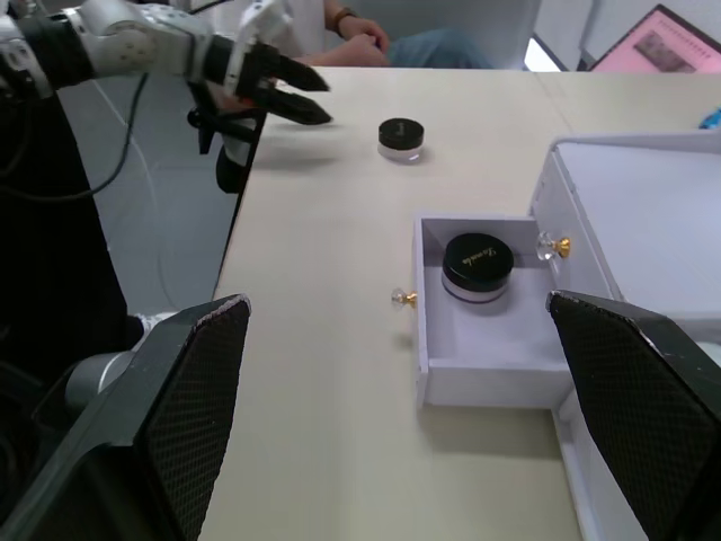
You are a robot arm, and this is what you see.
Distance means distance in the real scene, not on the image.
(1) Kindly provide the distance between pixel (x=375, y=295) and pixel (x=159, y=45). Tell me briefly.
Solution: Around 31.8 cm, point to point.
(2) Find the distance between pixel (x=375, y=295) and the camera. Answer in a sentence.
Solution: It's about 37.7 cm away.
(3) Tell me how far into the scene pixel (x=658, y=420) sits, measured from the camera. Tell me briefly.
Solution: Close to 6.6 cm.
(4) I want to know how far pixel (x=269, y=249) is from the camera. Tell me briefly.
Solution: Maybe 41.5 cm.
(5) I want the one farther from the camera, pixel (x=491, y=488) or pixel (x=205, y=470). Tell me briefly.
Solution: Probably pixel (x=491, y=488).
(6) How far is pixel (x=159, y=45) from where the picture was taken? Answer in a sentence.
Solution: I'd say 42.3 cm.
(7) Is pixel (x=33, y=36) at less than 20 cm from the camera? Write 1 for yes and 0 for no.
Solution: 0
